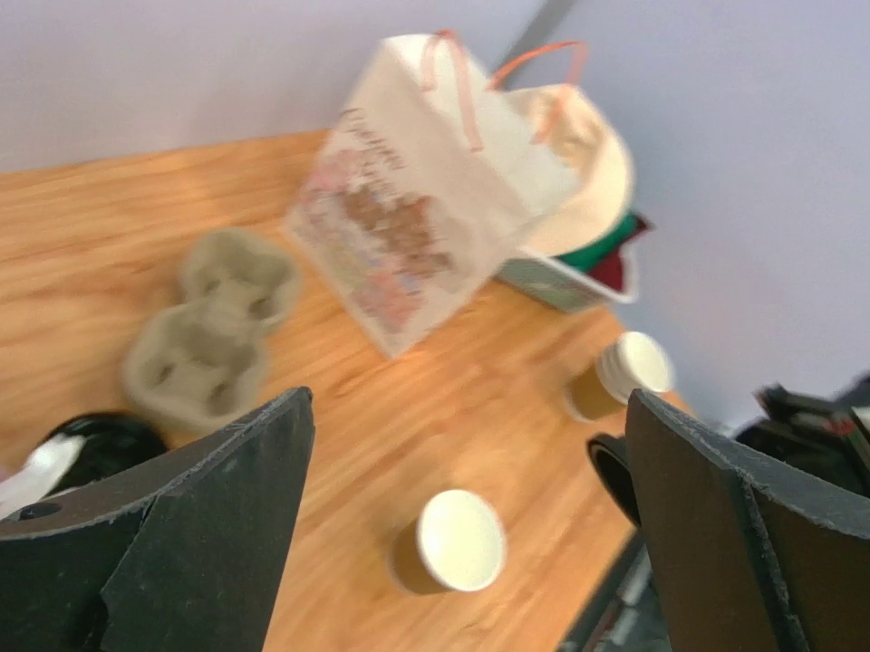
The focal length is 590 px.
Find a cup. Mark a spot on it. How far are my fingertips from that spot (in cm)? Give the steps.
Where the fingertips would meet: at (468, 406), depth ≈ 14.9 cm
Cup: at (449, 549), depth ≈ 51.5 cm
Forward = object depth - fingertip depth = 51.5 - 14.9 = 36.6 cm
Right of the fingertips ≈ -1.9 cm
Down from the fingertips ≈ 17.2 cm
Total distance = √(forward² + right² + down²) = √(36.6² + (-1.9)² + 17.2²) = 40.5 cm
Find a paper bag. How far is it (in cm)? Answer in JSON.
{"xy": [437, 182], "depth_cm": 55.4}
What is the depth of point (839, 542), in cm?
6.3
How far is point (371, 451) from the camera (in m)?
0.620
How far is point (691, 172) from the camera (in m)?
0.929
